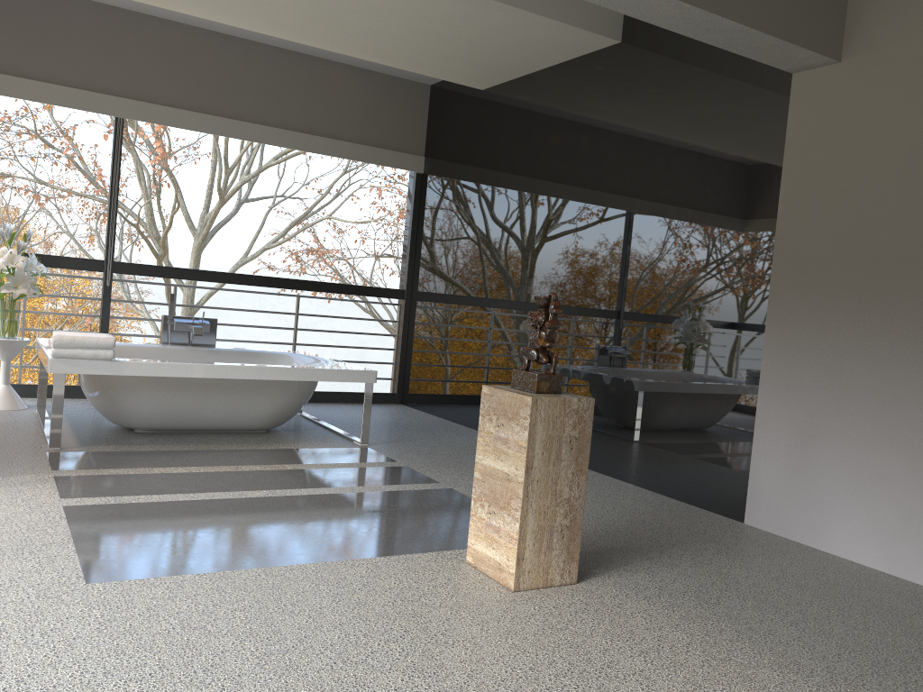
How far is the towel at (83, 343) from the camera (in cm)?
452.6
